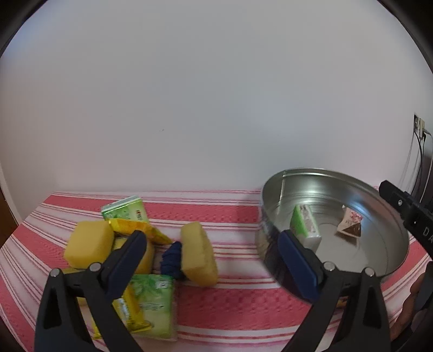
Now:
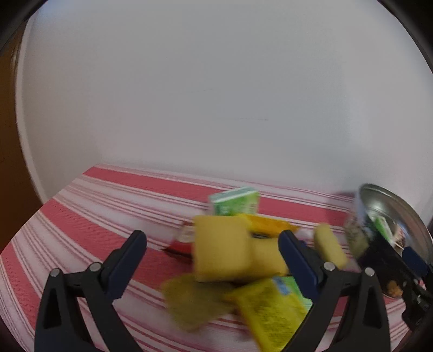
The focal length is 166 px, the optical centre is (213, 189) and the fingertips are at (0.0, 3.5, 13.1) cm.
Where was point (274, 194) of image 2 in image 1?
[180, 199]
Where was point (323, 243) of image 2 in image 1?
[182, 242]
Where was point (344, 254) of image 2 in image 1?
[209, 252]
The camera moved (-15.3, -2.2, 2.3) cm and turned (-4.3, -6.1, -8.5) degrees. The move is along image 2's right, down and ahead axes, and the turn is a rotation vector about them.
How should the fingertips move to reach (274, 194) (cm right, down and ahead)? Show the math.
In image 1: (180, 199)
Lens distortion: small
Without the rotation = (180, 199) rotated by (4.3, 6.1, 8.5) degrees = (198, 183)
Shift in x = 198 - 274 = -76 px
Pixels from centre = 198 - 213 = -15 px
Depth = (focal length * move right - pixels from centre * move ahead) / shift = (166 * (-15.3) - (-15) * 2.3) / (-76) = (-2539.8 - (-34.5)) / (-76) = -2505.3 / (-76) = 33.0 cm
Right of the camera ~ 12.5 cm
Down from the camera ~ 1.0 cm
From the fingertips = (right, down, depth) - fingertips = (12.5, 1.0, 33.0) - (0.0, 3.5, 13.1) = (12.5, -2.5, 19.9) cm
Between the fingers? no
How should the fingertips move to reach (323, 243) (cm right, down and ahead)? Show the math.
In image 1: (182, 242)
Lens distortion: too large to triangulate
Depth by eye ~ 16.6 cm
Right of the camera ~ 13.7 cm
Down from the camera ~ 6.7 cm
From the fingertips = (right, down, depth) - fingertips = (13.7, 6.7, 16.6) - (0.0, 3.5, 13.1) = (13.7, 3.2, 3.5) cm
Between the fingers? no
